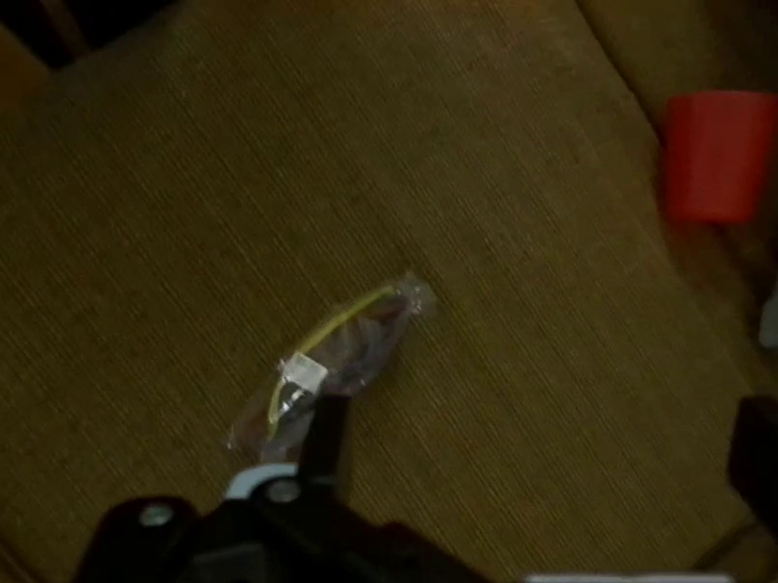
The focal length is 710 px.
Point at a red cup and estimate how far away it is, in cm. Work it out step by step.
Location: (717, 160)
Edge pixels: (718, 225), (722, 90)
Size in pixels = sqrt((722 - 718)**2 + (225 - 90)**2) = 135 px
Actual size ~ 8.9 cm
Depth = focal length * actual size / size in pixels = 710 * 8.9 / 135 = 46.8 cm
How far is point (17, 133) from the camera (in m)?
0.447
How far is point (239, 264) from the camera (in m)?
0.461
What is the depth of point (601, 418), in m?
0.493
